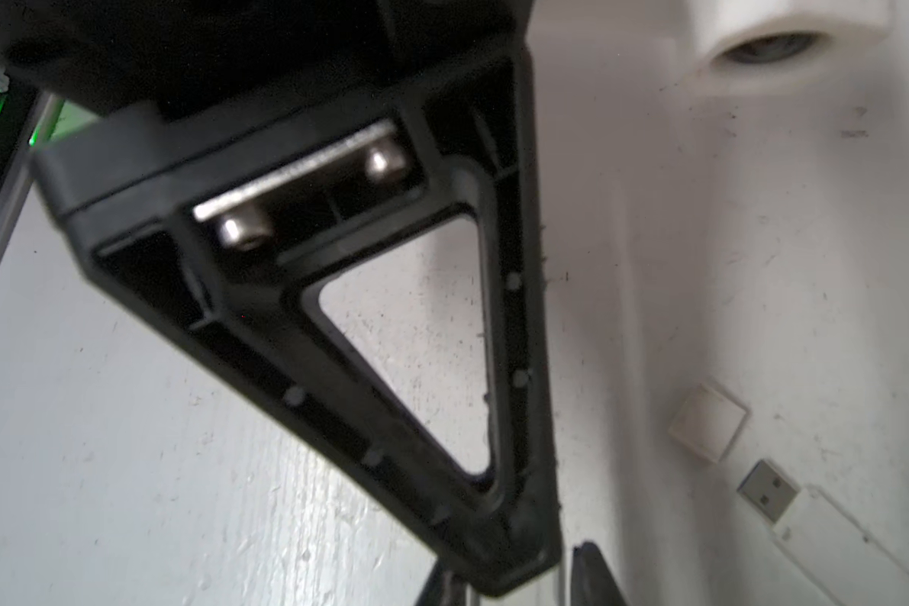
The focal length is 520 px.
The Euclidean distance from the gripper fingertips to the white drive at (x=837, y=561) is 101 millimetres.
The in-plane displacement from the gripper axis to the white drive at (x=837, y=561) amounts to 87 millimetres to the right and 40 millimetres down.
